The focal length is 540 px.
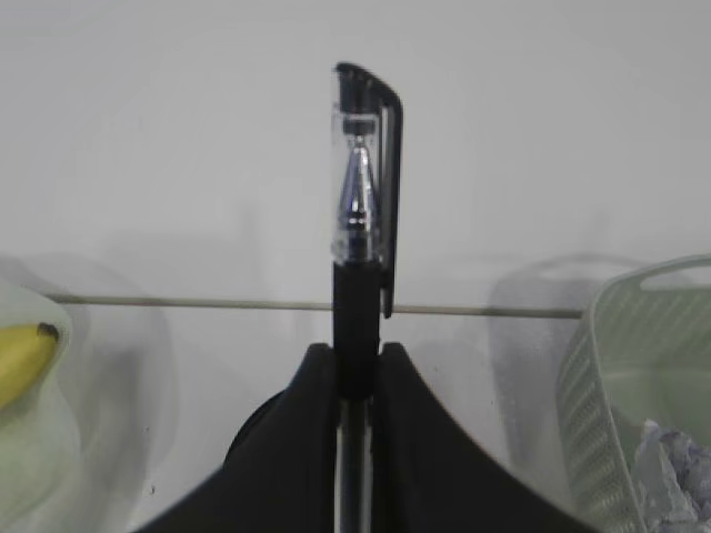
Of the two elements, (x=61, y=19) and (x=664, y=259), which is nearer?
(x=664, y=259)

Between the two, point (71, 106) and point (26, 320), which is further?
point (71, 106)

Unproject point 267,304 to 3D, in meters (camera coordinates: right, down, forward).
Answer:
(-0.060, 0.040, 0.363)

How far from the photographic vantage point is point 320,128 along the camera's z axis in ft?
1.487

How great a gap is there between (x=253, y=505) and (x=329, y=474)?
2.7 cm

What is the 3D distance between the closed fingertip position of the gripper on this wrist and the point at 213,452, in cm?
22.2

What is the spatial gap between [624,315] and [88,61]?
0.477 meters

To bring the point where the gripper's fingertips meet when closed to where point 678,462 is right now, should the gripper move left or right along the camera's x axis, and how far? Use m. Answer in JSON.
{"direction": "right", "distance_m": 0.154}

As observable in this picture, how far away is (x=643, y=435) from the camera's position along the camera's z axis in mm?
277

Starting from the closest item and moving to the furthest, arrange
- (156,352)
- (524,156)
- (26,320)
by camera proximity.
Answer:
1. (26,320)
2. (156,352)
3. (524,156)

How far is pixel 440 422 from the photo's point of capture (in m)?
0.084

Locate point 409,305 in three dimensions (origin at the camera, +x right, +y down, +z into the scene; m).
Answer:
(0.035, 0.041, 0.363)

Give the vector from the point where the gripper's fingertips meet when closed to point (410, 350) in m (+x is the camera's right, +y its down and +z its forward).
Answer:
(0.035, 0.042, 0.225)

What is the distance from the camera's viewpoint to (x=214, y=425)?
316mm

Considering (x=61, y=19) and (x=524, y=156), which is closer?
(x=524, y=156)

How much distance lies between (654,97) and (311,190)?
31.4 cm

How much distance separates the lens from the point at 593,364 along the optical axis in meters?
0.249

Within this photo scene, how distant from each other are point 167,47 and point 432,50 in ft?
0.805

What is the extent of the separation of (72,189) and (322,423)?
0.395 metres

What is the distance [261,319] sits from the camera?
0.356 metres

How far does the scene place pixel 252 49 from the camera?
0.506m

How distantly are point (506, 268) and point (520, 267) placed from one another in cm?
1.0

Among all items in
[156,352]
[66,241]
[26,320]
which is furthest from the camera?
[66,241]

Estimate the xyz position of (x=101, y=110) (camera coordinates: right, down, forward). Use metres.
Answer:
(-0.213, -0.112, 0.459)

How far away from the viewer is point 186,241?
389mm

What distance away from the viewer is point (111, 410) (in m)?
0.321

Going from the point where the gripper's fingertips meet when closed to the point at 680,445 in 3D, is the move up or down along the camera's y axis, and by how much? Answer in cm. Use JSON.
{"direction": "down", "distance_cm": 7.2}
